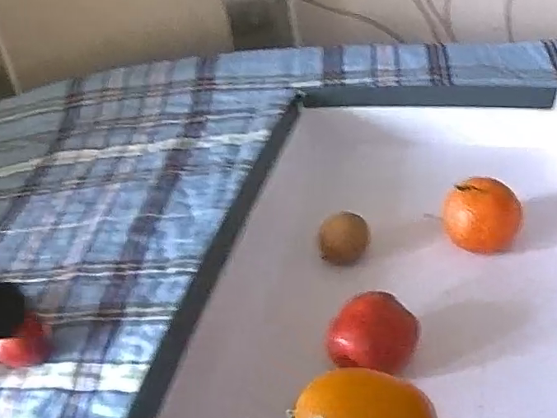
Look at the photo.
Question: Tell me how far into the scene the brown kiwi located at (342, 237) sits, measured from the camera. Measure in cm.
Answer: It's 28.9cm away.

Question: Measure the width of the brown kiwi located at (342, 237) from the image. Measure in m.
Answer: I'd say 0.025m.

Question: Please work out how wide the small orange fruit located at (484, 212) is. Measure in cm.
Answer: Best guess: 3.8cm.

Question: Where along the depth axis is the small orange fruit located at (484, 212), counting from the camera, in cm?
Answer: Maybe 27.9cm.

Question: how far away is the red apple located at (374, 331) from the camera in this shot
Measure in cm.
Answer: I'd say 22.6cm.

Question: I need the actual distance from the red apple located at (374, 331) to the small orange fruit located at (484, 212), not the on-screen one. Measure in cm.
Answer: About 9.0cm, straight-line.

